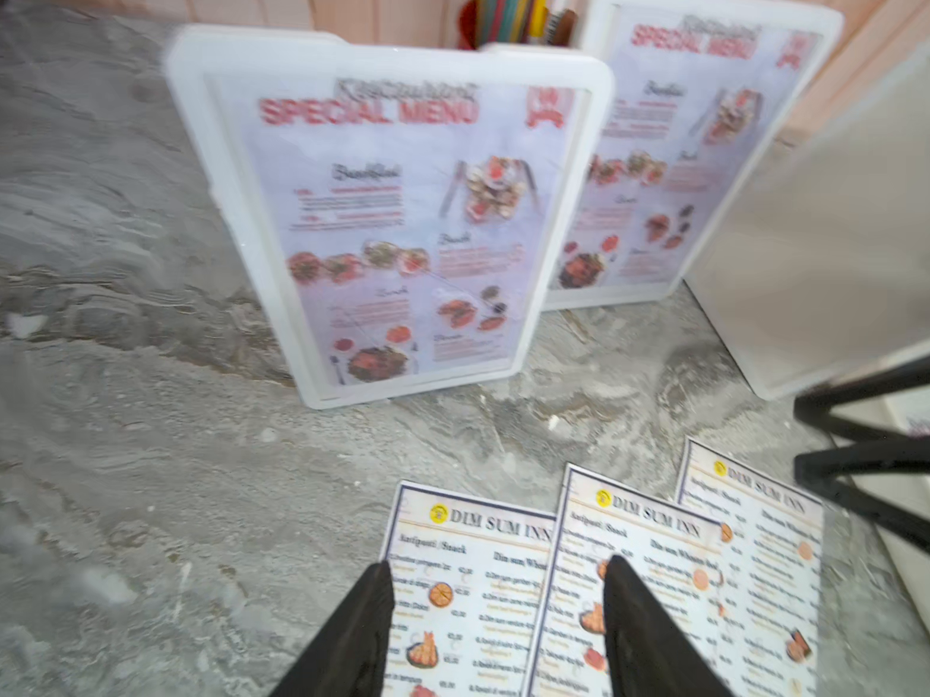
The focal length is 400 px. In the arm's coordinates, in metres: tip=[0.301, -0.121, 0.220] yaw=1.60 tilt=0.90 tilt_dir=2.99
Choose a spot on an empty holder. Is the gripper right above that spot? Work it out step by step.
Empty holder: pixel (862, 219)
Going straight down, the gripper lands at: (433, 547)
Offset right in the image ≈ 0.294 m
Offset up in the image ≈ 0.208 m
Image right, in the arm's axes = (cos(yaw), sin(yaw)) = (cos(1.60), sin(1.60)) = (-0.029, 1.000)
Image up, in the arm's axes = (-sin(yaw), cos(yaw)) = (-1.000, -0.029)
Move = offset right * image right + offset up * image up = 0.294 * (-0.029, 1.000) + 0.208 * (-1.000, -0.029) = (-0.217, 0.288) m
Target = tip + move = (0.301, -0.121) + (-0.217, 0.288) = (0.084, 0.167) m
Distance to move = sqrt((-0.217)^2 + 0.288^2) = 0.361 m
Lined up (within 0.02 m)? 0.361 >= 0.02, so no
